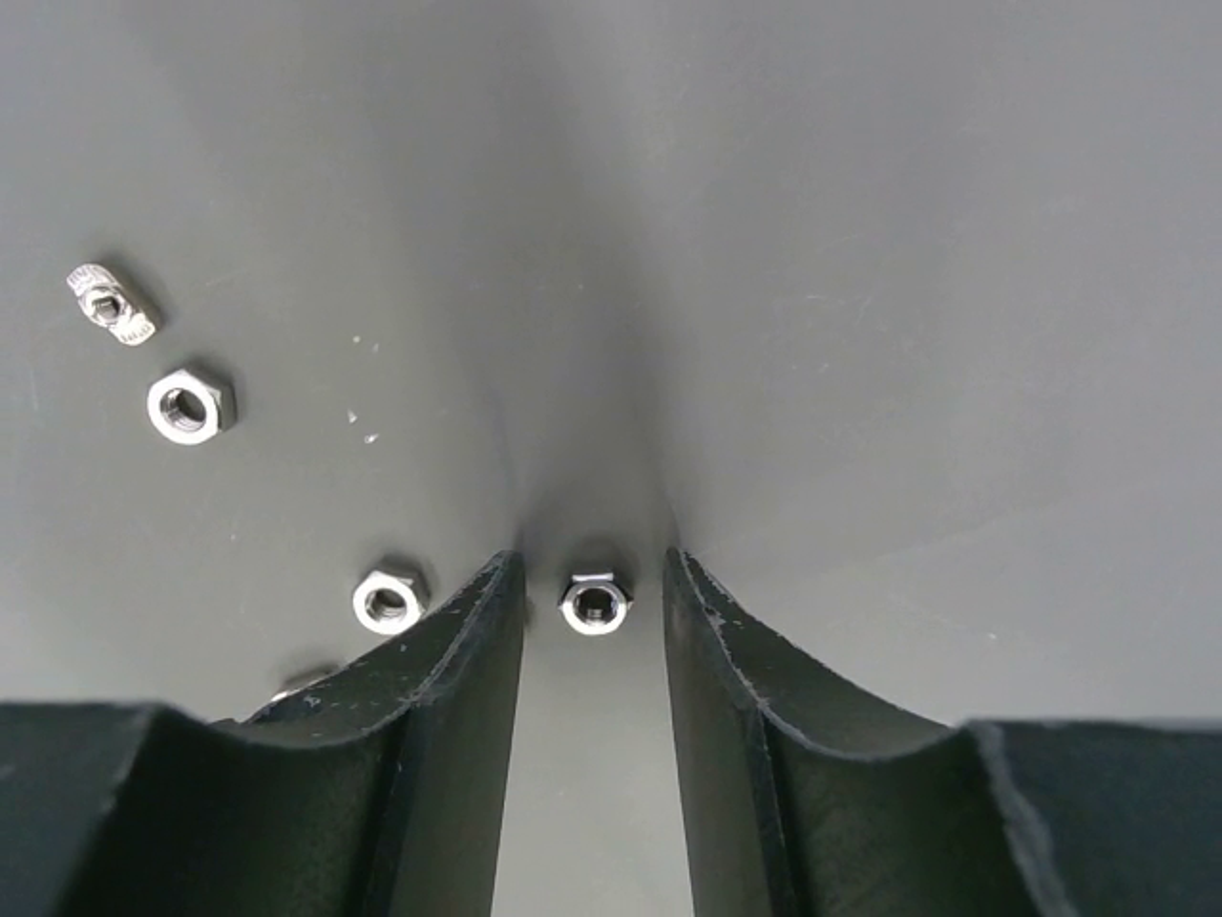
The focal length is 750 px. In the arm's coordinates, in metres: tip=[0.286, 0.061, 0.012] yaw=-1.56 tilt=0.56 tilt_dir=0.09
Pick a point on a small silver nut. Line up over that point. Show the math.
Small silver nut: pixel (193, 405)
Spot straight below the gripper: (592, 562)
Error right in the picture ~ -0.076 m
Error up in the picture ~ 0.032 m
Picture right, in the arm's axes = (cos(yaw), sin(yaw)) = (cos(-1.56), sin(-1.56)) = (0.011, -1.000)
Picture up, in the arm's axes = (-sin(yaw), cos(yaw)) = (1.000, 0.011)
Move = error right * picture right + error up * picture up = -0.076 * (0.011, -1.000) + 0.032 * (1.000, 0.011) = (0.031, 0.076) m
Target = tip + move = (0.286, 0.061) + (0.031, 0.076) = (0.317, 0.137) m
Distance to move = sqrt(0.031**2 + 0.076**2) = 0.082 m
Lined up to begin with (within 0.02 m)? 0.082 >= 0.02, so no
